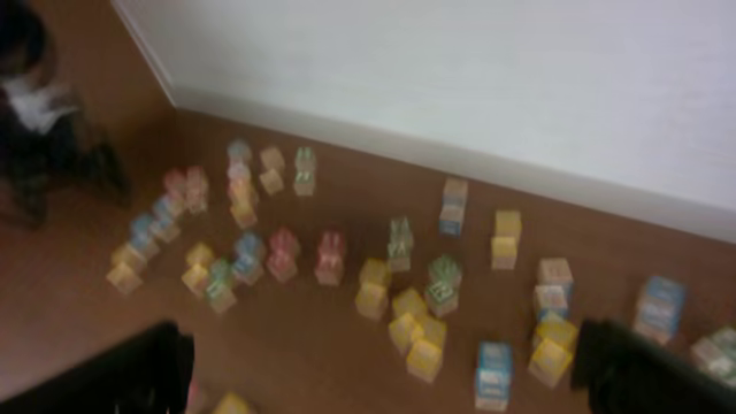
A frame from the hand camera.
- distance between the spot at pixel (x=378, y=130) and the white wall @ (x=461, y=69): 20.4 cm
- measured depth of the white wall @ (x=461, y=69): 53.0 cm
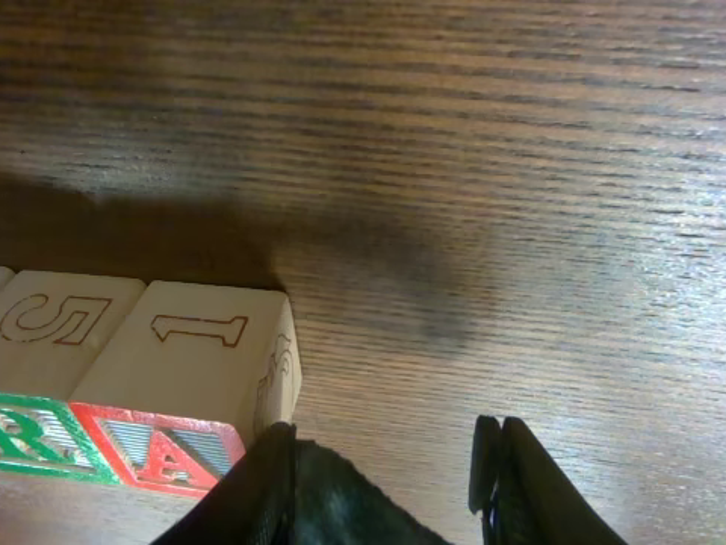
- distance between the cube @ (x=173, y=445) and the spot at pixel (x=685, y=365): 9.9 cm
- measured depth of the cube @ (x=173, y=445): 8.1 cm
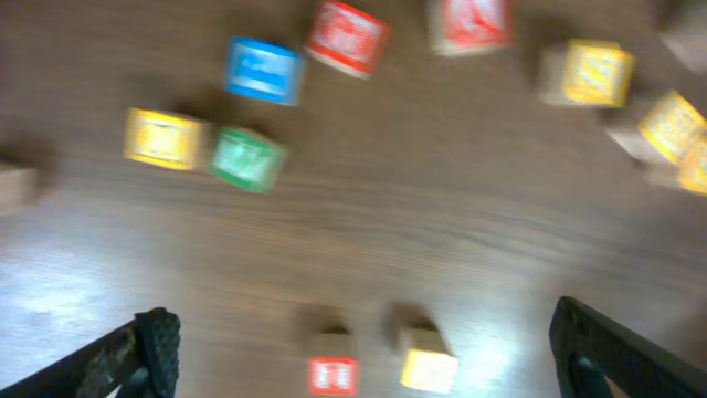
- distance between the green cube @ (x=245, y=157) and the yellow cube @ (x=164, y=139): 4.9 cm
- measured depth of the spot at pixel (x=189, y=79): 23.3 cm
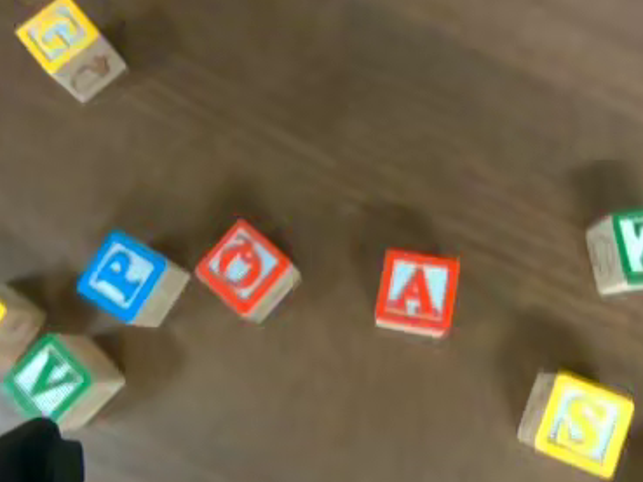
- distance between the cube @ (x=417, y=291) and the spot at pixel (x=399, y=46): 13.3 cm
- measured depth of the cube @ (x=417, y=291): 22.7 cm
